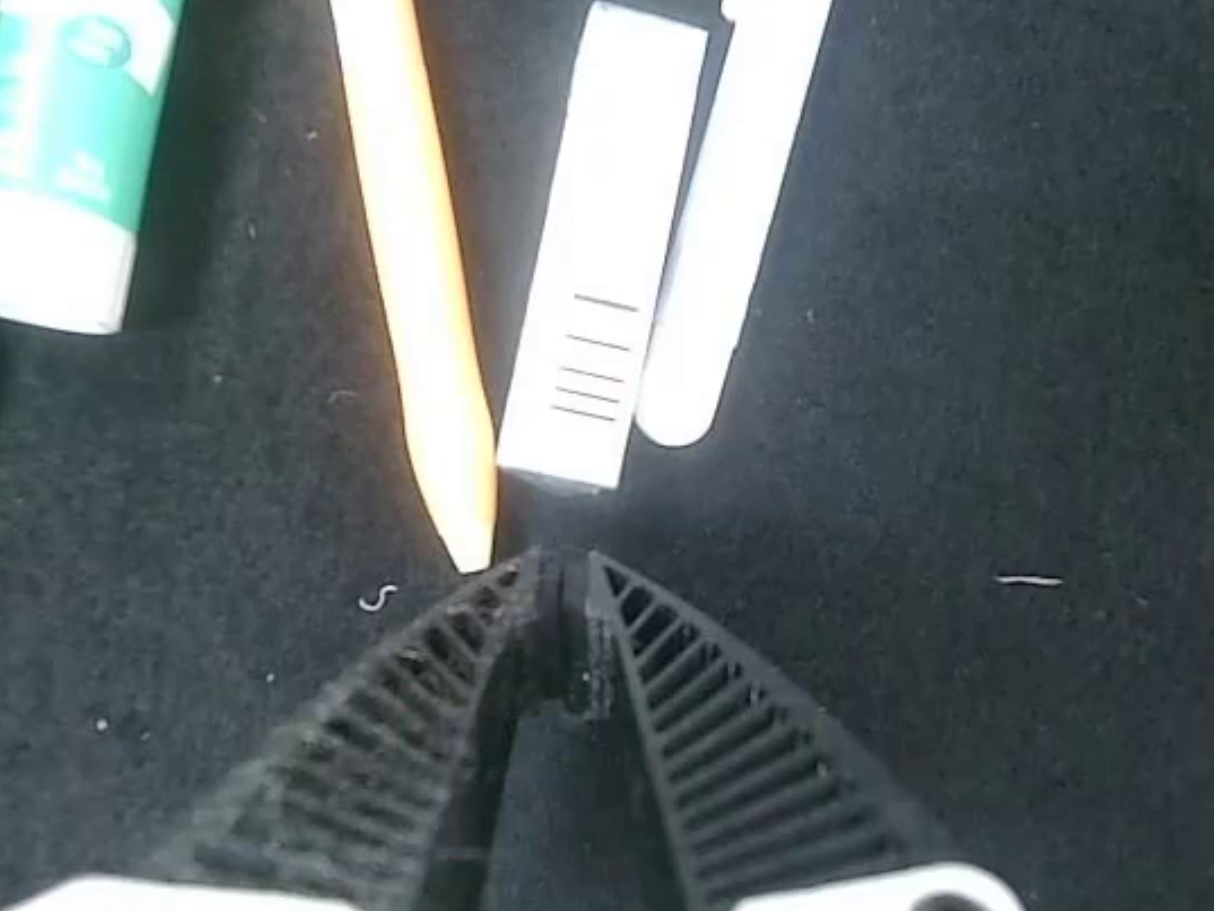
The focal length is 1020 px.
(1) Looking at this picture, how long is the eraser? In centimeters, please. Leave out the unit.
Solution: 6.0
(2) What would you say the width of the eraser is? In centimeters, please. Leave out the unit.
Solution: 1.6
